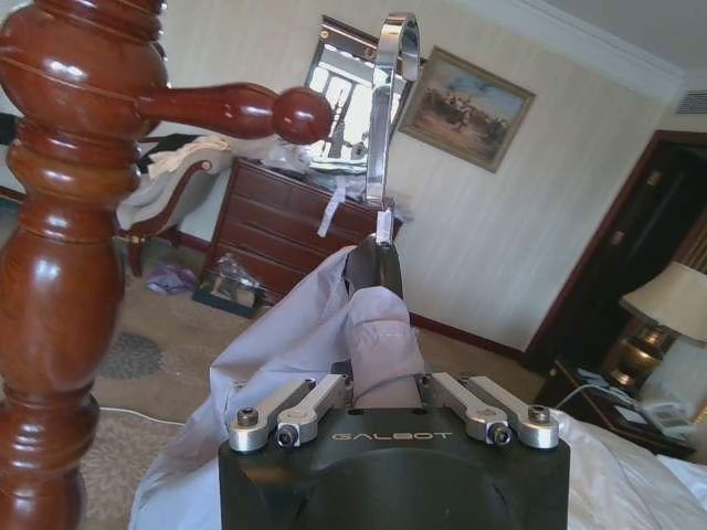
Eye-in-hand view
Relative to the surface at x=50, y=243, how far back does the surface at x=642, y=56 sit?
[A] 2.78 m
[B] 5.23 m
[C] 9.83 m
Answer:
A
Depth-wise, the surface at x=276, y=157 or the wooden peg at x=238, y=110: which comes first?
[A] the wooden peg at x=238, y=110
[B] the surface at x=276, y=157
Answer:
A
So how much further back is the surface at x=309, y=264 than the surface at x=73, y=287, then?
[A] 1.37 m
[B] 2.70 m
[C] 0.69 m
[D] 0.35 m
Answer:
B
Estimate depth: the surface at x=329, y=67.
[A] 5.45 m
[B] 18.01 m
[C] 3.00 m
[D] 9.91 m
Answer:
C
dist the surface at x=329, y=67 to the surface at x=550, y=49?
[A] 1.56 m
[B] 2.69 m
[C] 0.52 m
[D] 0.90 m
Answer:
A
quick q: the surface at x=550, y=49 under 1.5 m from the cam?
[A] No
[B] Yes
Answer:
A
